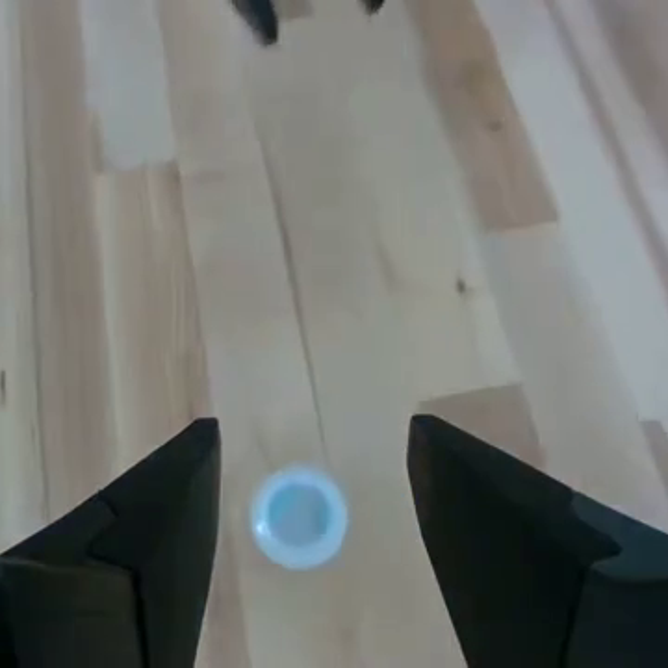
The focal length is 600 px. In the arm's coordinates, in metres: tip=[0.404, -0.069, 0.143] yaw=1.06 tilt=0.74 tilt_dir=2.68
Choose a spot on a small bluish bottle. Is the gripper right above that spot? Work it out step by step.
Small bluish bottle: at (301, 516)
Where the gripper would land: (305, 506)
Gap right in the picture ≈ -0.002 m
Gap up in the picture ≈ -0.003 m
Picture right, in the arm's axes = (cos(yaw), sin(yaw)) = (cos(1.06), sin(1.06)) = (0.489, 0.872)
Picture up, in the arm's axes = (-sin(yaw), cos(yaw)) = (-0.872, 0.489)
Move = gap right × picture right + gap up × picture up = -0.002 × (0.489, 0.872) + (-0.003) × (-0.872, 0.489) = (0.002, -0.003) m
Goal = tip + move = (0.404, -0.069) + (0.002, -0.003) = (0.406, -0.072) m
Length of the move = √(0.002² + (-0.003)²) = 0.004 m
Lined up (within 0.02 m)? 0.004 < 0.02, so yes
